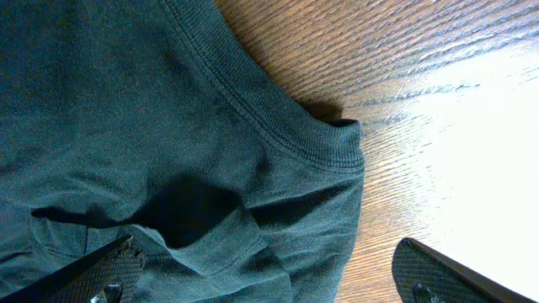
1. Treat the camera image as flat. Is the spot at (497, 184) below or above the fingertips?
above
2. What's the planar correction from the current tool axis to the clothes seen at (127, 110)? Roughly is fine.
left: 7 centimetres, up: 3 centimetres
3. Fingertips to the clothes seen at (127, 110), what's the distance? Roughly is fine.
10 centimetres
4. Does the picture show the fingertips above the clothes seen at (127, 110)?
no
